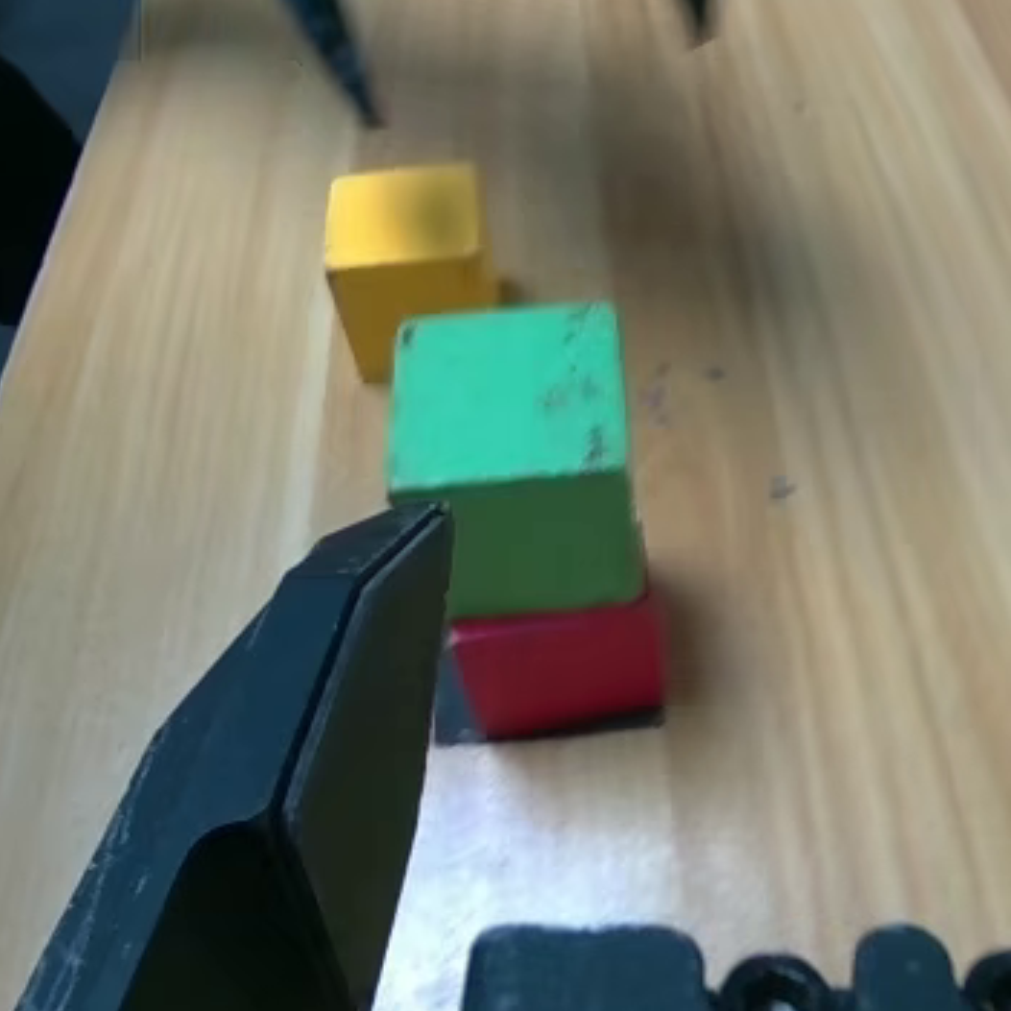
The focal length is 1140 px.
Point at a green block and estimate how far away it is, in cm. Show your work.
Position in the image: (508, 404)
Endpoints: (494, 313), (525, 611)
Size in the image = sqrt((525 - 494)^2 + (611 - 313)^2) = 300 px
True size ≈ 5.6 cm
Distance from the camera = focal length * true size / size in the image = 1140 * 5.6 / 300 = 21.3 cm
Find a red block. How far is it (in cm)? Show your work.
Position in the image: (540, 672)
Endpoints: (464, 683), (657, 651)
Size in the image = sqrt((657 - 464)^2 + (683 - 651)^2) = 196 px
True size ≈ 3.9 cm
Distance from the camera = focal length * true size / size in the image = 1140 * 3.9 / 196 = 22.7 cm
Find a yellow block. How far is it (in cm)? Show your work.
Position in the image: (404, 231)
Endpoints: (332, 285), (485, 256)
Size in the image = sqrt((485 - 332)^2 + (285 - 256)^2) = 156 px
True size ≈ 3.9 cm
Distance from the camera = focal length * true size / size in the image = 1140 * 3.9 / 156 = 28.5 cm
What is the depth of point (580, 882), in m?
0.219
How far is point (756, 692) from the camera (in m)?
0.244
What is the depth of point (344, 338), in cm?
31.6
